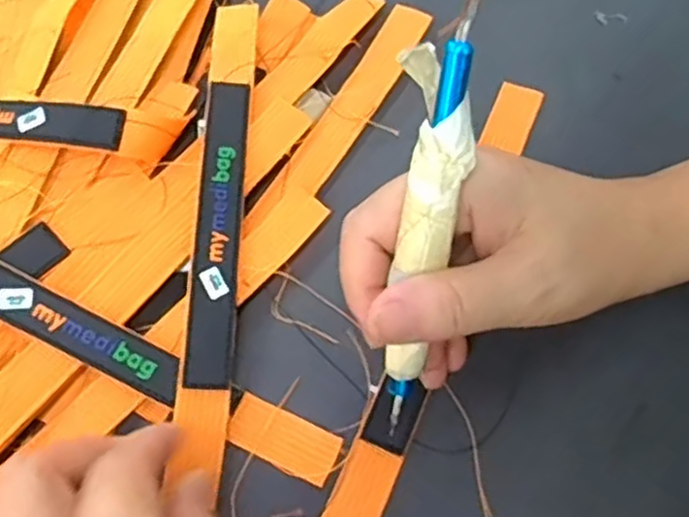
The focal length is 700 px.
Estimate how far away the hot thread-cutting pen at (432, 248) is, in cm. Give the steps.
Edges: (470, 20), (391, 427)
Actual size across the line of sight: about 13.8 cm
Size in pixels = sqrt((470 - 391)^2 + (427 - 20)^2) = 415 px
Depth = focal length * actual size / size in pixels = 700 * 13.8 / 415 = 23.3 cm
